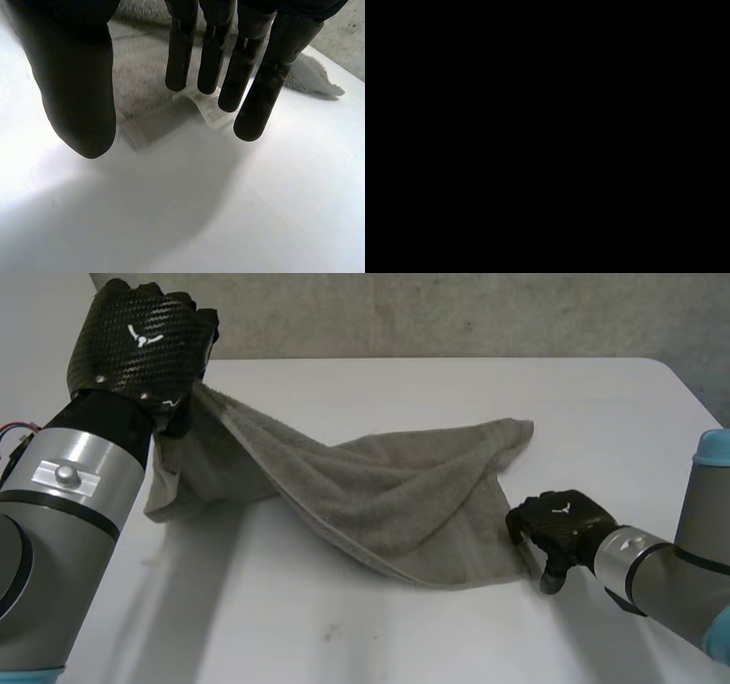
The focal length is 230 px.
1. What's the distance between pixel <346, 11> and pixel <345, 50>?
[a] 0.082 m [b] 0.058 m [c] 0.030 m [d] 0.042 m
a
2. Can you estimate how far pixel <346, 70> is from pixel <338, 34>?
[a] 0.087 m [b] 0.191 m [c] 0.419 m [d] 0.921 m
a
3. how about pixel <329, 73>, is it farther than 0.3 m from the camera
[a] Yes [b] No
a
4. distance from camera to pixel <346, 11>?
[a] 0.498 m [b] 0.292 m
a
5. Is pixel <346, 70> more than 0.26 m from where the picture was taken?
[a] No [b] Yes
b
6. Checking: how far is pixel <329, 73> from pixel <322, 47>?
[a] 0.053 m [b] 0.107 m
b
7. Tell me how far into the scene pixel <322, 47> sits, measured from the camera.
[a] 0.836 m [b] 0.360 m [c] 0.237 m [d] 0.549 m
d
8. Depth to pixel <345, 50>, please.
[a] 0.521 m [b] 0.839 m [c] 2.170 m [d] 1.349 m
a
